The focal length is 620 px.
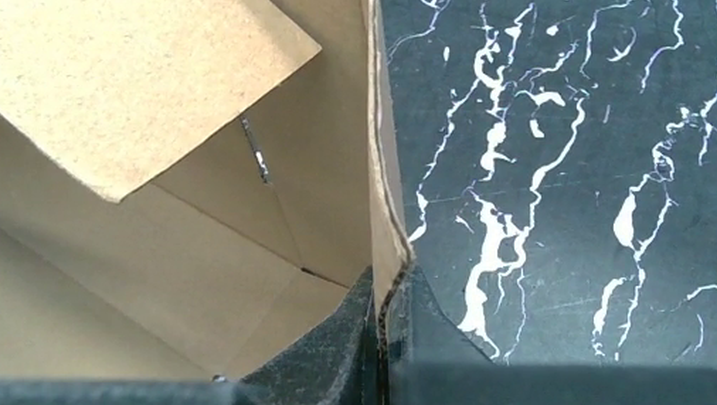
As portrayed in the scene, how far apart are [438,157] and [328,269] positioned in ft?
0.261

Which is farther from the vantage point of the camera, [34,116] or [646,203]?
[646,203]

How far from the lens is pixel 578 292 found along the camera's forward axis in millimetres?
250

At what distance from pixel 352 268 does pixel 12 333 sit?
156 mm

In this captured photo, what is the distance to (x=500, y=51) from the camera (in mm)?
325

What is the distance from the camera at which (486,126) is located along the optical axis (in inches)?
11.89

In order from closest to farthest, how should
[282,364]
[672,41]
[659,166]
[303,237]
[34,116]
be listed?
[282,364] < [34,116] < [303,237] < [659,166] < [672,41]

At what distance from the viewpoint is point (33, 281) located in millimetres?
301

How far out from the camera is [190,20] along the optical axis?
12.7 cm

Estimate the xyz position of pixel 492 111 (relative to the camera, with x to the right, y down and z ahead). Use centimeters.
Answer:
(6.8, -4.6, 30.6)

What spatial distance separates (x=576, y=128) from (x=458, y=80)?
0.067 metres

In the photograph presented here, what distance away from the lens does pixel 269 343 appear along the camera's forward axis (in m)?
0.266

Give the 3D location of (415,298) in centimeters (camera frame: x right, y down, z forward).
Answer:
(1.1, 1.8, 11.6)

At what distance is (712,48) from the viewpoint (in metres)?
0.302

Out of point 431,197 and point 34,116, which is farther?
point 431,197

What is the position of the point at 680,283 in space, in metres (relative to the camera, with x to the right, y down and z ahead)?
(0.135, 0.034, 0.244)

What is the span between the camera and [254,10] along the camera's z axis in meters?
0.133

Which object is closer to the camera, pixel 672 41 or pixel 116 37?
pixel 116 37

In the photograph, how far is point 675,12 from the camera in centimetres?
31.8

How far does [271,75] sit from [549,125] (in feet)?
0.662

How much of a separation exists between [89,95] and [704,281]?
23.7 centimetres

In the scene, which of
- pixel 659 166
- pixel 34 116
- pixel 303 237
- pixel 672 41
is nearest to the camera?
pixel 34 116

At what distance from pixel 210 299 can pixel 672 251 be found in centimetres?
20.4
